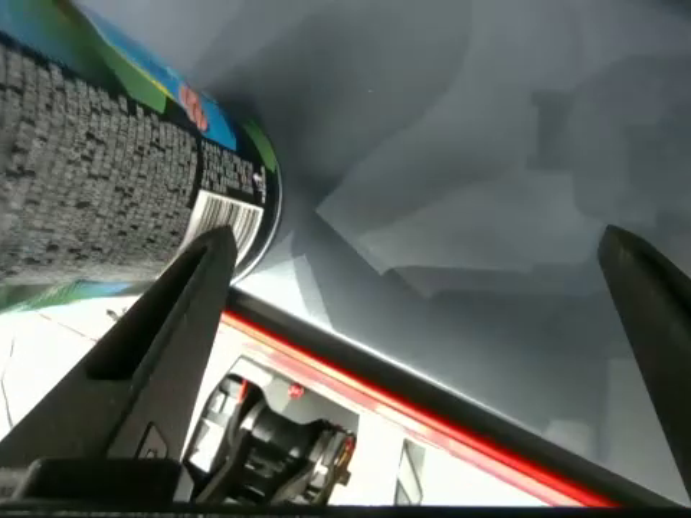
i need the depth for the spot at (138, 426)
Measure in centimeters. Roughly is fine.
8 cm
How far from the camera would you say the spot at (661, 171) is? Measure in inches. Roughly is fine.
5 in
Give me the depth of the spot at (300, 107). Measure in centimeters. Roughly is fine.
16 cm
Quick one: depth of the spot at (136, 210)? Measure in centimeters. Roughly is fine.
11 cm
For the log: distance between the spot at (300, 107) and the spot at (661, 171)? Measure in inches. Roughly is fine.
5 in
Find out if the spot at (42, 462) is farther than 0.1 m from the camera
no
